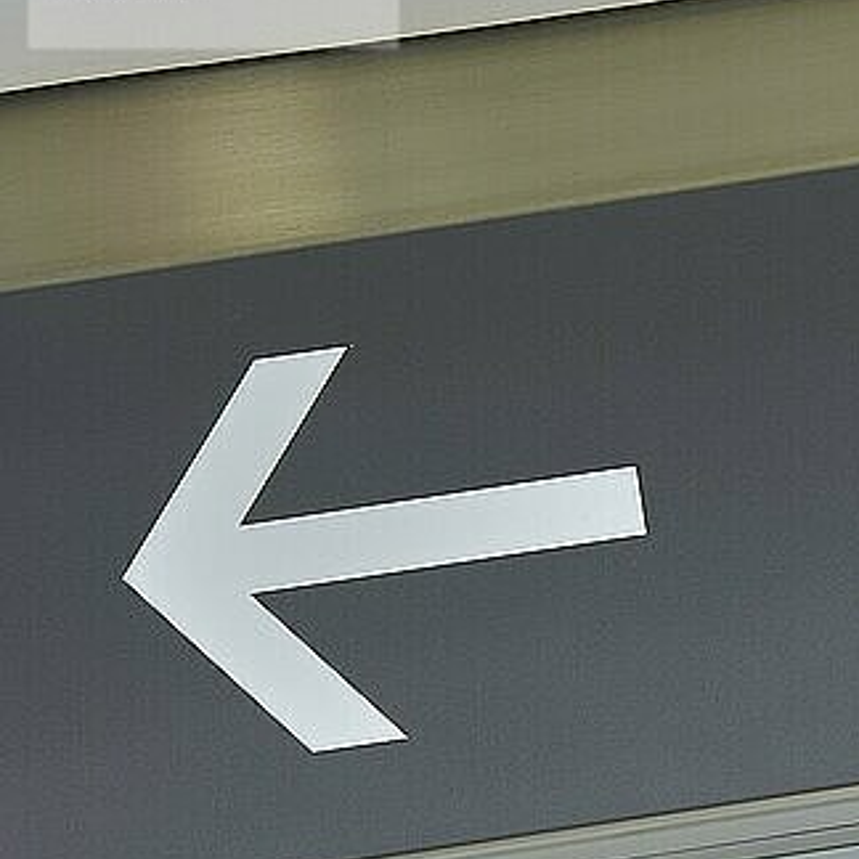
Measured across, the white arrow comes to 0.26 metres.
The image puts the white arrow at a depth of 1.37 metres.
